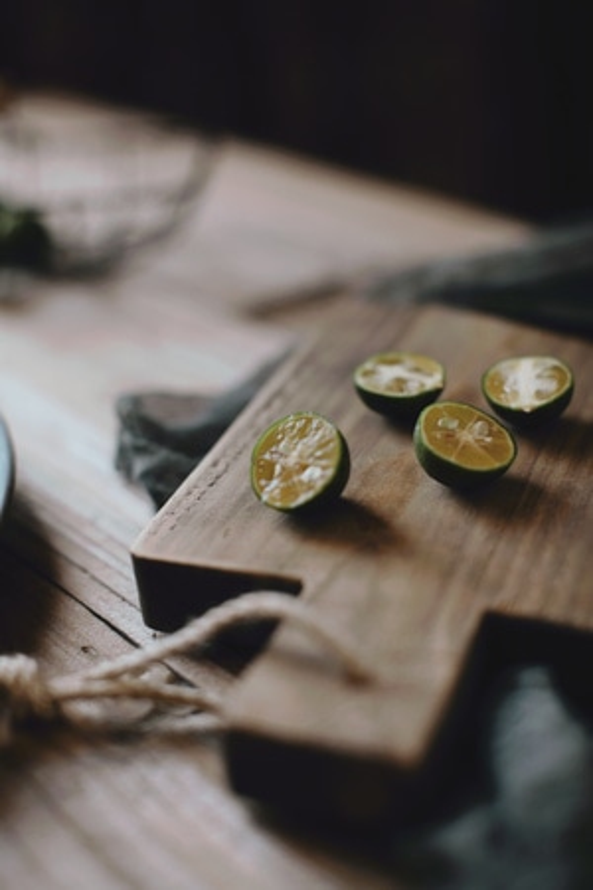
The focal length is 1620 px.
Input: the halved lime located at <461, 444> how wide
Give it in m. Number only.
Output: 0.039
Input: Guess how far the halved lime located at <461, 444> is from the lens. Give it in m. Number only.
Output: 0.619
